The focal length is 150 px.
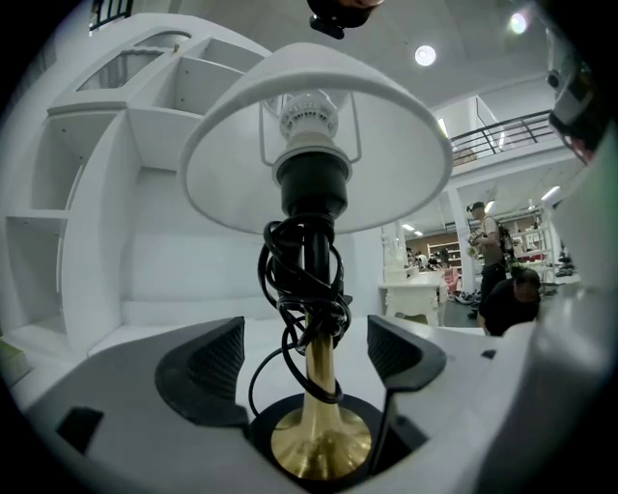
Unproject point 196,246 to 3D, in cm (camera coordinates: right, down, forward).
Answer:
(-35.3, -0.1, 39.5)

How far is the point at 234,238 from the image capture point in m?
0.476

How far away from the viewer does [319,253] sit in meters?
0.095

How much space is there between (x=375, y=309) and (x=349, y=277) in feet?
2.468

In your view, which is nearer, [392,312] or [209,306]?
[209,306]

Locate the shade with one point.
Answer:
(386, 154)

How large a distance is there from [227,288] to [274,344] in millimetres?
251

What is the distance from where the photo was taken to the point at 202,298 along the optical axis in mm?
378

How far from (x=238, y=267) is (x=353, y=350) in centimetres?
42.1

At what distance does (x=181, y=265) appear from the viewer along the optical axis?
0.356 metres

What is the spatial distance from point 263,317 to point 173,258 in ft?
1.161

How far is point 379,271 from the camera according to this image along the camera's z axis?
1.158 meters

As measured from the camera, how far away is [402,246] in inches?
64.65

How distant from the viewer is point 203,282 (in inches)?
15.38

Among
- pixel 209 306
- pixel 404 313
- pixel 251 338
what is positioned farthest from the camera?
pixel 404 313

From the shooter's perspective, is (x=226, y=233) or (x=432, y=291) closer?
(x=226, y=233)

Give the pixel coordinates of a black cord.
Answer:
(301, 280)

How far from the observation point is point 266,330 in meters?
0.375

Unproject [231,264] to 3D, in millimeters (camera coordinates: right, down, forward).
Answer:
(-260, 61, 457)
